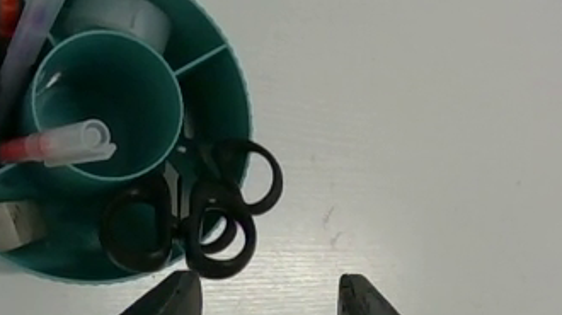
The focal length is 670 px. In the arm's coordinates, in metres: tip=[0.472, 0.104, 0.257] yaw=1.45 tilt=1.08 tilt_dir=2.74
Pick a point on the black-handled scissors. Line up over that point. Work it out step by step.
Black-handled scissors: pixel (217, 200)
Going straight down, the gripper lands at: (74, 293)
Error right in the picture ≈ 0.042 m
Error up in the picture ≈ 0.040 m
Picture right, in the arm's axes = (cos(yaw), sin(yaw)) = (cos(1.45), sin(1.45)) = (0.121, 0.993)
Picture up, in the arm's axes = (-sin(yaw), cos(yaw)) = (-0.993, 0.121)
Move = error right · picture right + error up · picture up = 0.042 · (0.121, 0.993) + 0.040 · (-0.993, 0.121) = (-0.035, 0.047) m
Target = tip + move = (0.472, 0.104) + (-0.035, 0.047) = (0.437, 0.151) m
Distance to move = √((-0.035)² + 0.047²) = 0.059 m
Lined up before moving (within 0.02 m)? 0.059 ≥ 0.02, so no
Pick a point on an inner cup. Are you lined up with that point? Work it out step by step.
Inner cup: pixel (101, 75)
Going straight down, the gripper lands at: (74, 293)
Error right in the picture ≈ -0.003 m
Error up in the picture ≈ 0.102 m
Picture right, in the arm's axes = (cos(yaw), sin(yaw)) = (cos(1.45), sin(1.45)) = (0.121, 0.993)
Picture up, in the arm's axes = (-sin(yaw), cos(yaw)) = (-0.993, 0.121)
Move = error right · picture right + error up · picture up = -0.003 · (0.121, 0.993) + 0.102 · (-0.993, 0.121) = (-0.102, 0.009) m
Target = tip + move = (0.472, 0.104) + (-0.102, 0.009) = (0.370, 0.113) m
Distance to move = √((-0.102)² + 0.009²) = 0.102 m
Lined up (within 0.02 m)? 0.102 ≥ 0.02, so no
